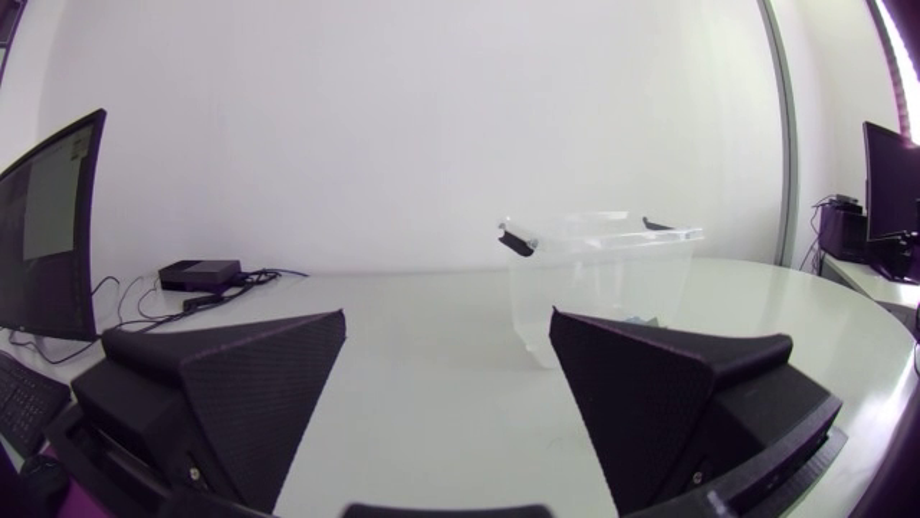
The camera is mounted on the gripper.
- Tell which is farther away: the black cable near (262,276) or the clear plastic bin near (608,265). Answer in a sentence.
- Ranking the black cable near (262,276) and the clear plastic bin near (608,265) by depth, the farther comes out as the black cable.
